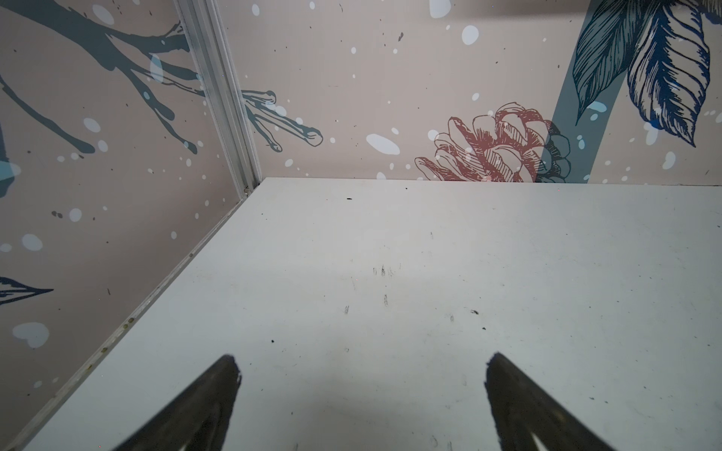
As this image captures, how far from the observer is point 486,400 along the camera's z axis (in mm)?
183

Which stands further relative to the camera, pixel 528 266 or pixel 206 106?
pixel 206 106

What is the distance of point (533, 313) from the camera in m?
0.24

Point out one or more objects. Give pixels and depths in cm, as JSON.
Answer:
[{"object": "patterned walls", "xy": [391, 97], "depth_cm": 43.2}]

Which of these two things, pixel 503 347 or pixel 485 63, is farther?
pixel 485 63

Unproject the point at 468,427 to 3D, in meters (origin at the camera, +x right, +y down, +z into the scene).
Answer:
(0.073, 0.131, 0.171)

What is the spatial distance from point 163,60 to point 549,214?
22.46 inches

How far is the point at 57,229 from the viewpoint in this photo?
243mm

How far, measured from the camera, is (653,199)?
14.99 inches

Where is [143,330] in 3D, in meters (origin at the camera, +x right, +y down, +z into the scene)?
(-0.203, 0.097, 0.239)

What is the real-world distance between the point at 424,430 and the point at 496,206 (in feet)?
1.00

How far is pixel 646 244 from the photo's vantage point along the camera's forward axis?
0.30m

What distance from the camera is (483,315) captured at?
23.7 centimetres

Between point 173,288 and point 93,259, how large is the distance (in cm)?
8.8

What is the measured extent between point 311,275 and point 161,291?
0.22m

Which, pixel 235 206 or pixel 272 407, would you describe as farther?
pixel 235 206

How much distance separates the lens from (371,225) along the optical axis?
14.03 inches

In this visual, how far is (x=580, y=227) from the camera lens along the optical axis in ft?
1.10
